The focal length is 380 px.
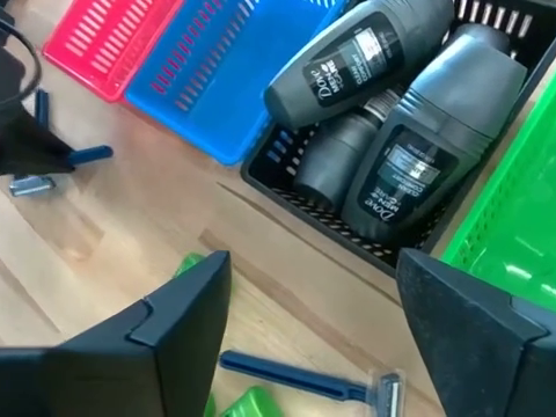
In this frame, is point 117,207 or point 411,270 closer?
point 411,270

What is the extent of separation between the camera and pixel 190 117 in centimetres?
30.8

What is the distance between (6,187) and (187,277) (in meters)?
0.390

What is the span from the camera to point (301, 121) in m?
0.204

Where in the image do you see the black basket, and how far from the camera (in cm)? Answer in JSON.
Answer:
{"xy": [453, 206], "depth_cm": 17.2}

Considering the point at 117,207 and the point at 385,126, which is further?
the point at 117,207

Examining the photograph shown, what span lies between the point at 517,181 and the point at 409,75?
0.083m

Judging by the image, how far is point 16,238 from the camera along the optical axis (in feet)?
1.181

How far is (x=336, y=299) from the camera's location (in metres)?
0.237

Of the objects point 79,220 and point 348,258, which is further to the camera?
point 79,220

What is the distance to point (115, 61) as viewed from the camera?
353 millimetres

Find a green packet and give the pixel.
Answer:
(242, 405)

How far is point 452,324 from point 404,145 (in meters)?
0.110

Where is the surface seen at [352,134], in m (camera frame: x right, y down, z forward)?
(0.042, -0.041, 0.212)

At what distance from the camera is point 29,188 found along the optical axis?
36.2 centimetres

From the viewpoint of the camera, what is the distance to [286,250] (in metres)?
0.257

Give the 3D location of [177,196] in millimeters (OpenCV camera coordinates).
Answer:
(-79, -10, 301)

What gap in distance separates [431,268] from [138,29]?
14.29 inches

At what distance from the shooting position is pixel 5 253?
1.185 ft
